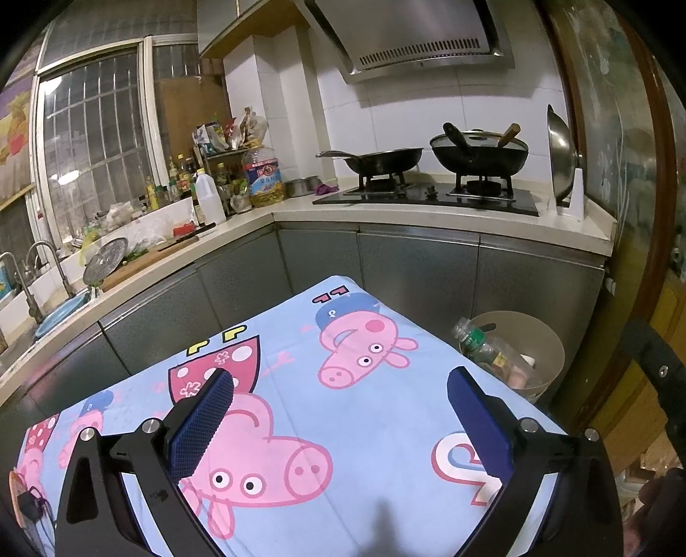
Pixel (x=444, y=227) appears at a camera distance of 63 centimeters.
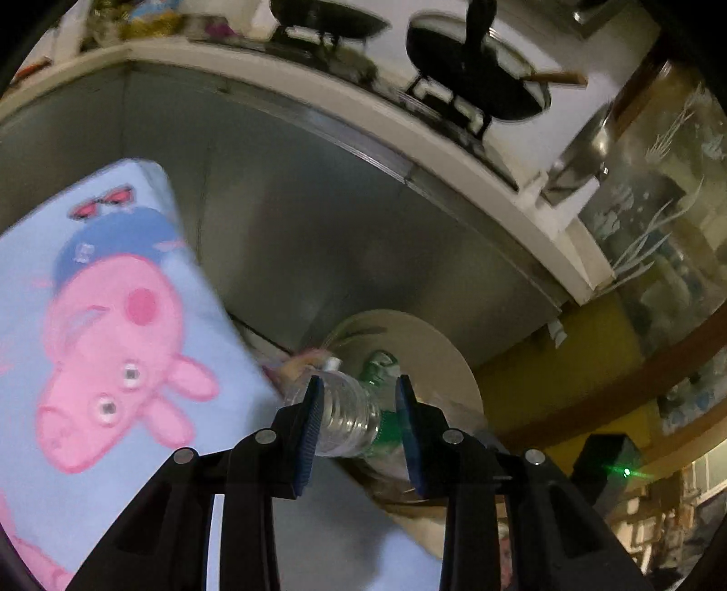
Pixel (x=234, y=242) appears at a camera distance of 58 centimeters.
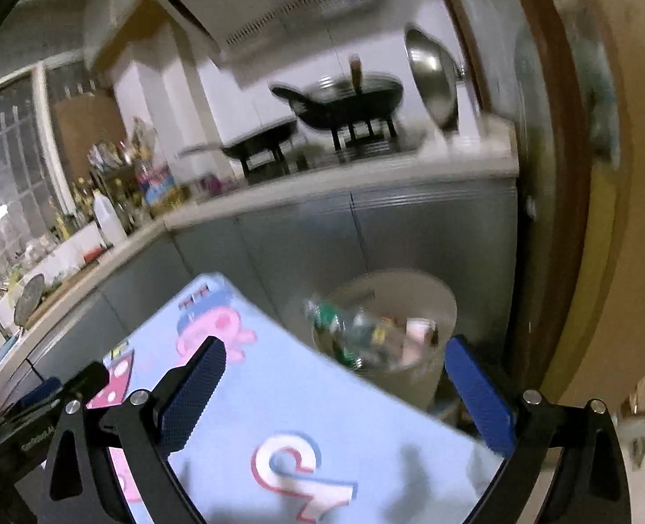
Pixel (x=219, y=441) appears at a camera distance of 25 centimeters.
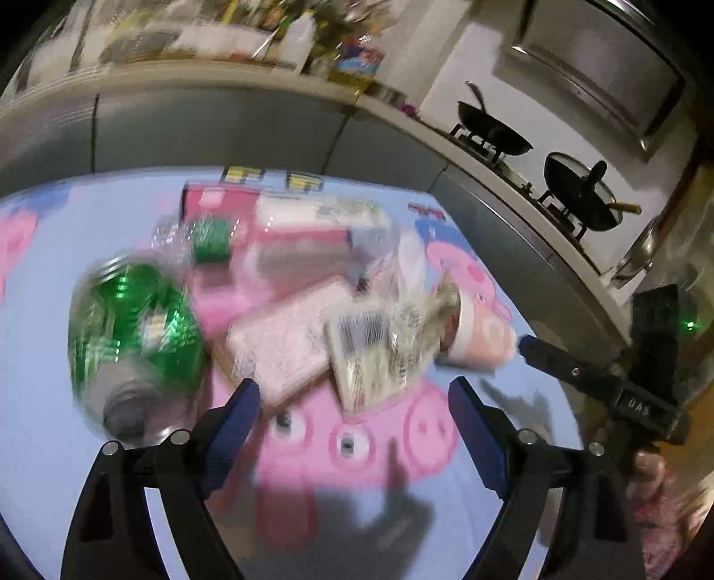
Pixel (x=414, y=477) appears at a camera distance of 16 centimeters.
